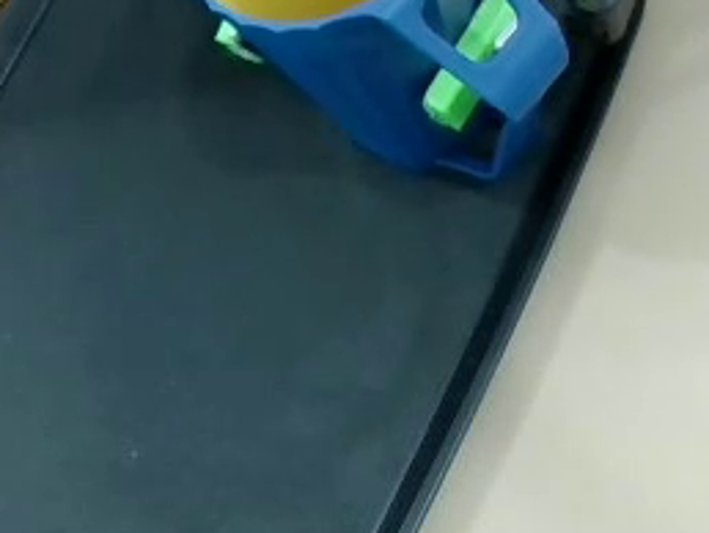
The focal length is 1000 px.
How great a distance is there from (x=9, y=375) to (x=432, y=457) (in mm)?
169

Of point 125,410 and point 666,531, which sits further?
point 125,410

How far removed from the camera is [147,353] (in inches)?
13.84

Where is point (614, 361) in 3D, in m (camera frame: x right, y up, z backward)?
(0.083, -0.029, -0.310)

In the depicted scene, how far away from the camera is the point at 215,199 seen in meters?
0.366

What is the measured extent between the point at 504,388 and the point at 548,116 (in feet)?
0.312

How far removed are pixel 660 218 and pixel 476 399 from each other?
0.288 feet

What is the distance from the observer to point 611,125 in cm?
33.7

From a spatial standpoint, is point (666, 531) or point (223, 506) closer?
point (666, 531)

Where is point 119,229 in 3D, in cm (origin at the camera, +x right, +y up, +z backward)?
(-9.0, 1.5, -37.4)

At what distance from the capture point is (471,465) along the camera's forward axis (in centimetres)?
31.1

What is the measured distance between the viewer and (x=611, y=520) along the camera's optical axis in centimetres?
29.3

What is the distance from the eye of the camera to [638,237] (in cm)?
32.1

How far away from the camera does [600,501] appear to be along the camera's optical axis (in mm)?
296

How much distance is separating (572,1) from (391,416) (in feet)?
0.465

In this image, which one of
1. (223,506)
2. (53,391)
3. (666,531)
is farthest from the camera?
(53,391)

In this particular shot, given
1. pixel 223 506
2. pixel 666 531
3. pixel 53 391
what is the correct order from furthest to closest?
pixel 53 391 → pixel 223 506 → pixel 666 531

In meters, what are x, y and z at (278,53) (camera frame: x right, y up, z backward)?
(-0.019, 0.057, -0.260)

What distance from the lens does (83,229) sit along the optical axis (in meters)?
0.378

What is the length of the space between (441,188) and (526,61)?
90 millimetres

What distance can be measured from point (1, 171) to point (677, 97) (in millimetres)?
271

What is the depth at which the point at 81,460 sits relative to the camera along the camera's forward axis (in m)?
0.344
